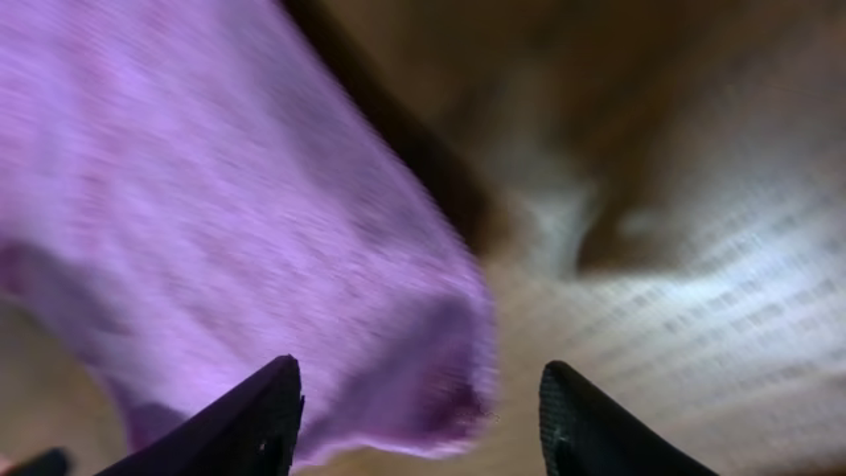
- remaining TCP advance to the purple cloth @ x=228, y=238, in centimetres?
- About 6.4 centimetres
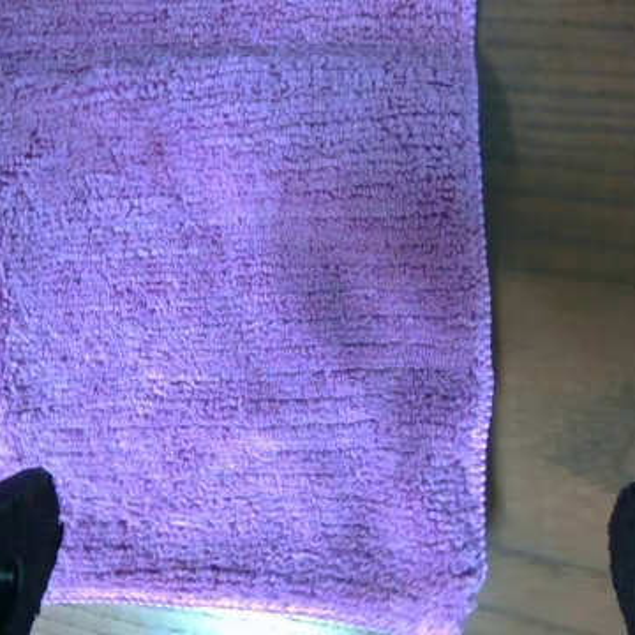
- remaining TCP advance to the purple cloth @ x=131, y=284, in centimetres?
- About 8.7 centimetres
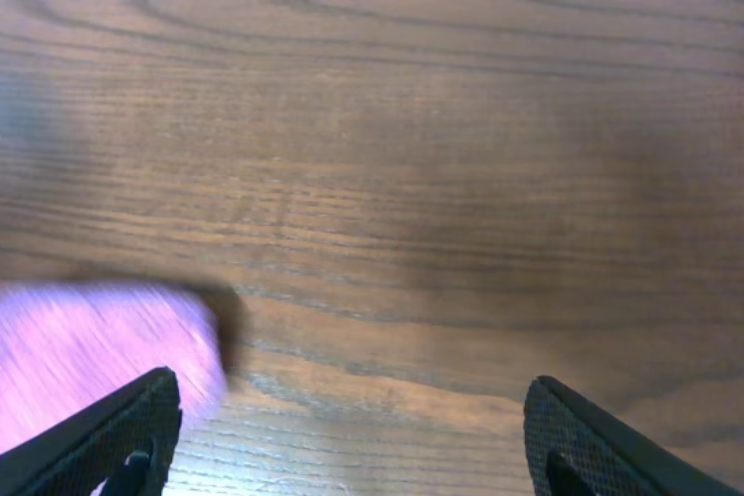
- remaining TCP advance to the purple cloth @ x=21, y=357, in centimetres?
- About 11.1 centimetres
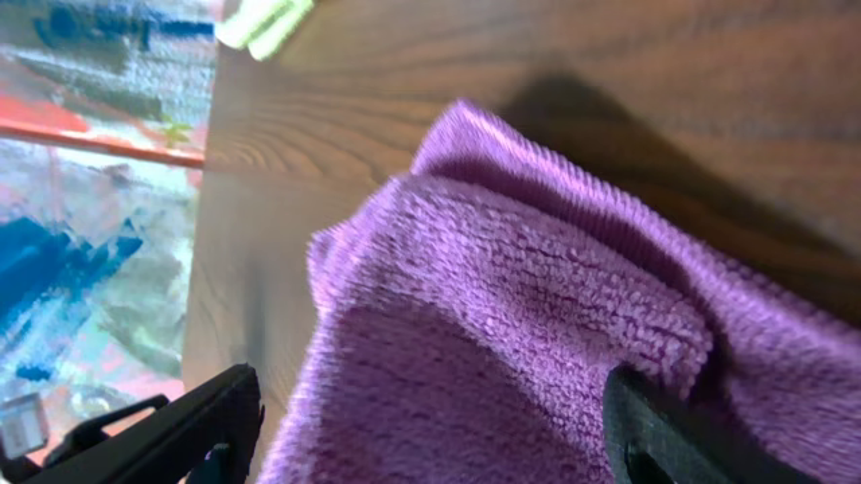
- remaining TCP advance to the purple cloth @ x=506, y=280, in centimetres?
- About 2.7 centimetres
